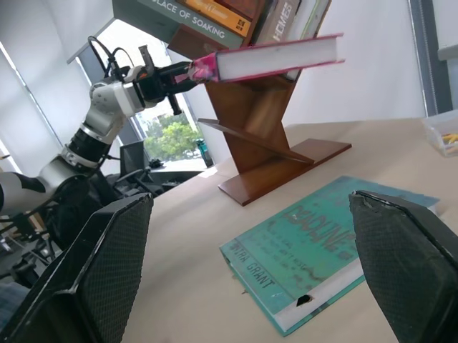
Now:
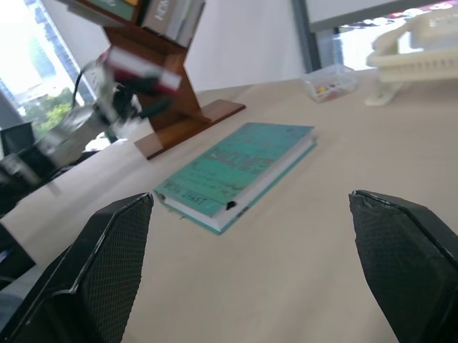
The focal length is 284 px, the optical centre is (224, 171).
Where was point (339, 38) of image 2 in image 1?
out of view
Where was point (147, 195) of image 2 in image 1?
on the gripper
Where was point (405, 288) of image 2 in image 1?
on the gripper
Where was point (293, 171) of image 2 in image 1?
hidden
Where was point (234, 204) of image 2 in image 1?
[308, 298]
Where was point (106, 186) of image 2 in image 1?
[181, 226]
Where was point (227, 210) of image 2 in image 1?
[297, 306]
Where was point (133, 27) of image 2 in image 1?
hidden
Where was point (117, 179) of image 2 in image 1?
[193, 220]
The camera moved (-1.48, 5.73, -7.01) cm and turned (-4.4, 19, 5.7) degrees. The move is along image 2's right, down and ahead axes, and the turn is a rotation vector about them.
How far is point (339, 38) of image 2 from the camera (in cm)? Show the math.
Match in image 1: out of view, so can't triangulate
Depth: about 91.7 cm
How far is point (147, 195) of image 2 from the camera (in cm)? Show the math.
Match in image 1: it moves with the camera, so can't triangulate
Depth: about 9.9 cm
